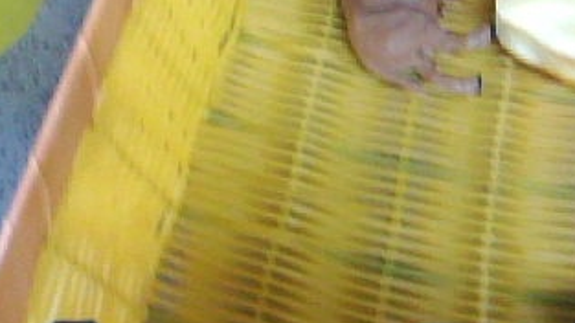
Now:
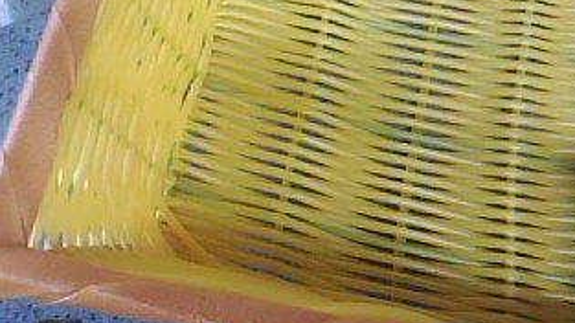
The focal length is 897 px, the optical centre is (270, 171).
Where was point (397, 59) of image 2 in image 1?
[370, 190]
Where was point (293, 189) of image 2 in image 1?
[266, 322]
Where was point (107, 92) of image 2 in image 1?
[82, 232]
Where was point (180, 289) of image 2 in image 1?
out of view
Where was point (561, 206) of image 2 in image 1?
out of view
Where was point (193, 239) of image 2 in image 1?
out of view
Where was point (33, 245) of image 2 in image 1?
out of view
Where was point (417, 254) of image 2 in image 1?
out of view
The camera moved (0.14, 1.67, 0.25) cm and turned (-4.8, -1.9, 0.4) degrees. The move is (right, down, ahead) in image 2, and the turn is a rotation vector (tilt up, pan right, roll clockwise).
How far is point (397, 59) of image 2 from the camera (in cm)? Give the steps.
Match in image 1: (370, 190)
Lens distortion: small
Corrected for the turn = (370, 190) rotated by (4.8, 1.9, -0.4) degrees = (400, 114)
Shift in y = 114 − 59 = 55 px
Pixels from centre = 114 − 171 = -57 px
Depth = (focal length × move down − pixels from centre × move ahead) / shift = (897 × 1.67 − (-57) × 0.25) / 55 = (1497.99 − (-14.25)) / 55 = 1512.24 / 55 = 27.5 cm
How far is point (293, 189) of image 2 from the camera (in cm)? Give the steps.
Match in image 1: (266, 322)
Lens distortion: small
Corrected for the turn = (266, 322) rotated by (4.8, 1.9, -0.4) degrees = (296, 246)
Shift in y = 246 − 189 = 57 px
Pixels from centre = 246 − 171 = 75 px
Depth = (focal length × move down − pixels from centre × move ahead) / shift = (897 × 1.67 − 75 × 0.25) / 57 = (1497.99 − 18.75) / 57 = 1479.24 / 57 = 26.0 cm
